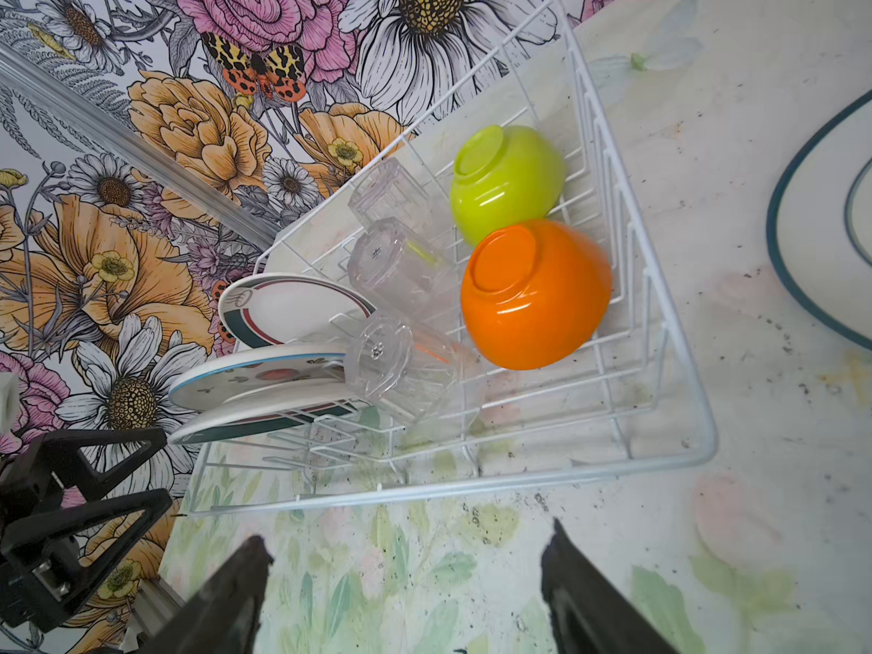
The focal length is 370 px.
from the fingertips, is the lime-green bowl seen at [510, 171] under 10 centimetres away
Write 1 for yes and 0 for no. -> 0
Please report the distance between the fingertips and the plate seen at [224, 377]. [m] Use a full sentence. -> Distance from the claw tips to the plate seen at [224, 377] is estimated at 0.239 metres.
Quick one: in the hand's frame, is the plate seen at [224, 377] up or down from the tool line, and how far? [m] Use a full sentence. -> The gripper's vertical error to the plate seen at [224, 377], expressed in its own frame, is 0.062 metres down.
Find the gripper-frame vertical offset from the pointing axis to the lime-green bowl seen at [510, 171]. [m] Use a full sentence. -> The TCP, moving up or down in the end effector's frame to center on the lime-green bowl seen at [510, 171], needs to go 0.072 metres up.
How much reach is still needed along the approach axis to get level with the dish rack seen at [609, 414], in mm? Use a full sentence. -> The fingertips would draw even with the dish rack seen at [609, 414] after a forward move of 141 millimetres.
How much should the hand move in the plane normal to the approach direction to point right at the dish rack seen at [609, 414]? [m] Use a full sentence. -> The in-plane displacement from the gripper axis to the dish rack seen at [609, 414] amounts to 0.143 metres right and 0.064 metres down.
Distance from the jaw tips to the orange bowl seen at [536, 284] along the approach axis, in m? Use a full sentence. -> The axial distance from the jaws to the orange bowl seen at [536, 284] is 0.172 metres.
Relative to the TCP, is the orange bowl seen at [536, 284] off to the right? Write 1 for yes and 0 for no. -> 1
